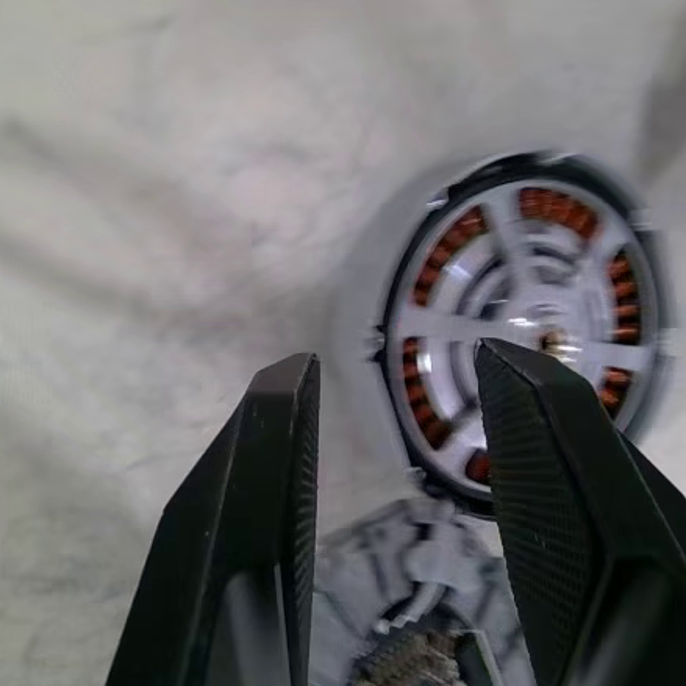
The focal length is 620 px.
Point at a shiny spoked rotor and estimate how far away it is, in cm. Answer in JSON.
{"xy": [533, 257], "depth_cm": 16.3}
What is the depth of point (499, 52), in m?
0.182
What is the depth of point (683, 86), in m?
0.210
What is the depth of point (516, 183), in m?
0.161
